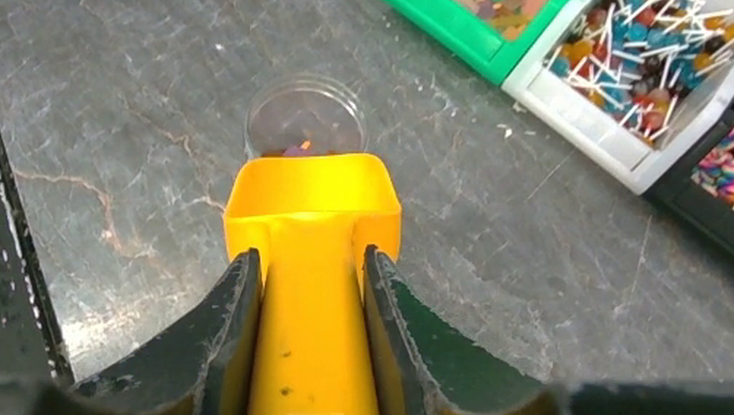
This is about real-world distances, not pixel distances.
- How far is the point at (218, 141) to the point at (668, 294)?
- 12.7 inches
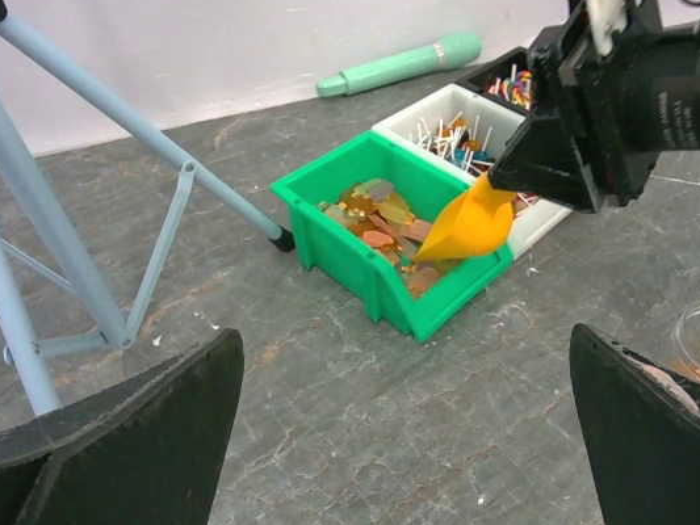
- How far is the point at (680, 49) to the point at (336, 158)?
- 12.9 inches
